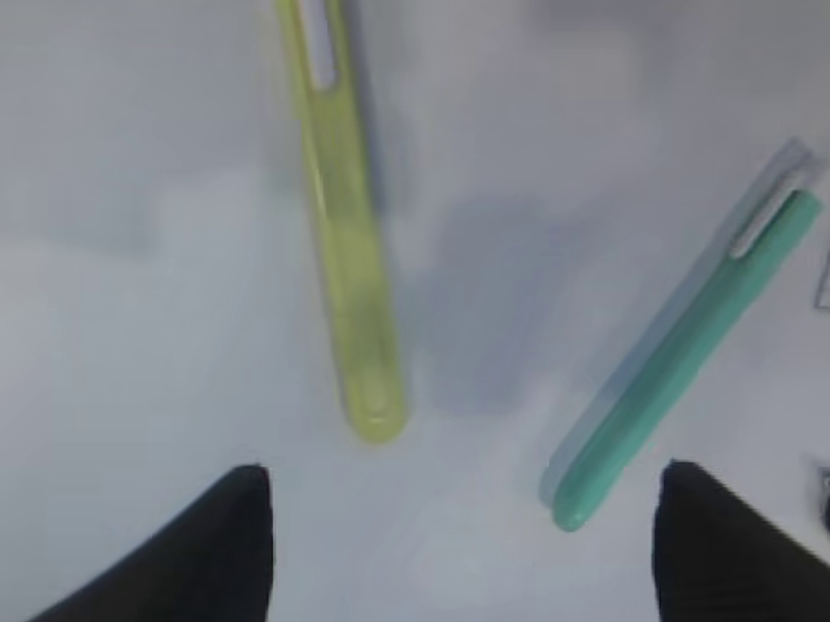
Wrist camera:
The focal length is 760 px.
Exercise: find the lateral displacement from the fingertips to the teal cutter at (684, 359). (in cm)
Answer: right 6.4 cm
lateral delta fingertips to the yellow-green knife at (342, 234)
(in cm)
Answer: left 3.0 cm
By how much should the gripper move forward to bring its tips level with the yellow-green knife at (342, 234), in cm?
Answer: 8.5 cm
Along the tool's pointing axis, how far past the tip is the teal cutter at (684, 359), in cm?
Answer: 9.9 cm
